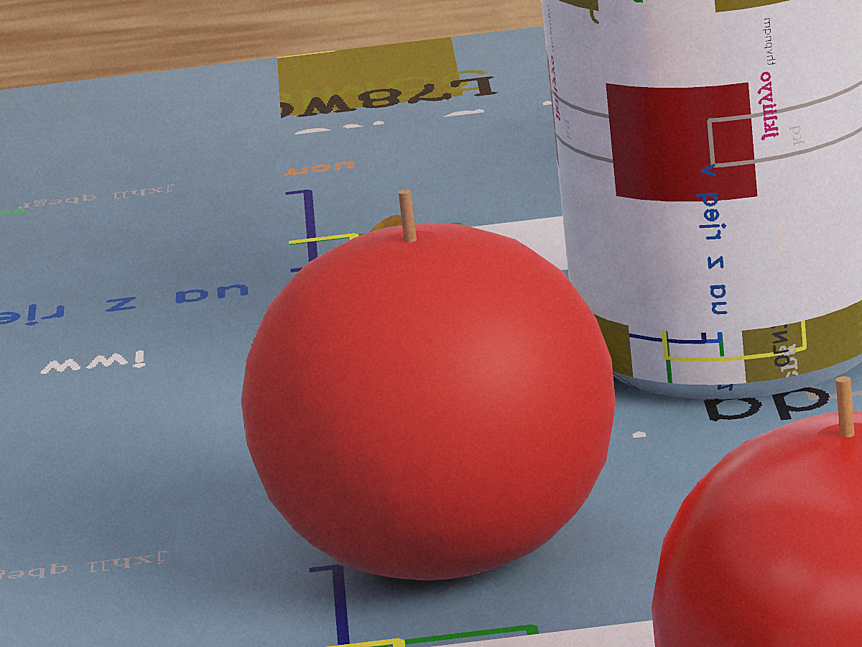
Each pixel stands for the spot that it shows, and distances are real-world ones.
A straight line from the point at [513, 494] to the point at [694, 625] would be 10.4 cm long.
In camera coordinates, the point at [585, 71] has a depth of 84.1 cm.
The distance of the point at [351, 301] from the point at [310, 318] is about 0.9 cm.
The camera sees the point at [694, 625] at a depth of 66.0 cm.
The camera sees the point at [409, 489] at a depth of 75.3 cm.
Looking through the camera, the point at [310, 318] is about 76.3 cm away.
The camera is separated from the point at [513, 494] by 75.8 cm.
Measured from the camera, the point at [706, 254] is 84.2 cm away.
